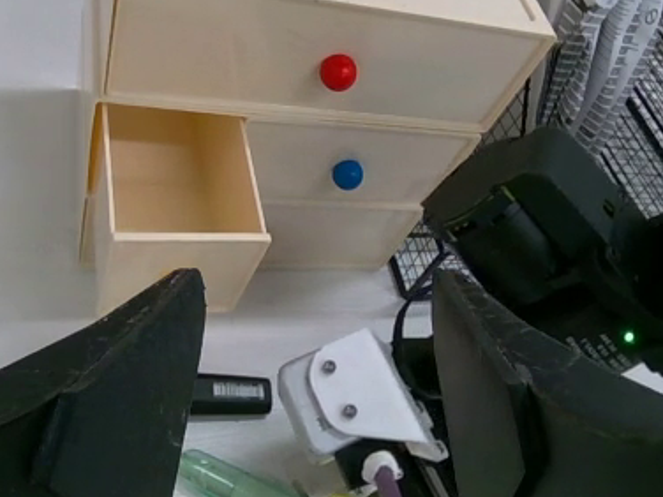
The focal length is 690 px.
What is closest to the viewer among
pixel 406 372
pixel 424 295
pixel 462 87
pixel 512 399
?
pixel 512 399

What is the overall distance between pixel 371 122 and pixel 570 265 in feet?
0.50

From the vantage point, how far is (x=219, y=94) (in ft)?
1.15

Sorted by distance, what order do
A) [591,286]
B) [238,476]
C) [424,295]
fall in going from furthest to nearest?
[424,295] > [238,476] > [591,286]

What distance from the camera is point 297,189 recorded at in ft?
1.43

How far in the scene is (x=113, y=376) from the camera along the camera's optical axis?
0.309ft

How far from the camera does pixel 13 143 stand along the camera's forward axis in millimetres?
494

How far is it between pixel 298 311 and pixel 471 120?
185mm

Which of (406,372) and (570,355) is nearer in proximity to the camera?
(570,355)

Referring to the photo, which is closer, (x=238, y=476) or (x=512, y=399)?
(x=512, y=399)

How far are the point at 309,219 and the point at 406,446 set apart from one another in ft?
0.67

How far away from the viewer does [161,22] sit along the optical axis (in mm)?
303

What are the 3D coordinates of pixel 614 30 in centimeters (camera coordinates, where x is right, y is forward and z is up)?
(19.2, 45.7, 14.8)

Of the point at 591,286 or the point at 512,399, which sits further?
the point at 591,286

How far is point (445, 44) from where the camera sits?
35.1cm

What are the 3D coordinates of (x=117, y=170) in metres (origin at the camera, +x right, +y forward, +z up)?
(-0.120, 0.385, 0.044)

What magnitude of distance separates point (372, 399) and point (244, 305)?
220 mm

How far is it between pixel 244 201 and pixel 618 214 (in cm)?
18.1

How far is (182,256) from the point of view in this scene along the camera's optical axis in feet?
1.08

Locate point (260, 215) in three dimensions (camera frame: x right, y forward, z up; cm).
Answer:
(-3.5, 34.1, 1.6)

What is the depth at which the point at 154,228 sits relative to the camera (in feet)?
1.39

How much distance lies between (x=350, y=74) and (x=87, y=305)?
232 millimetres

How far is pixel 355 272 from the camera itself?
537 millimetres
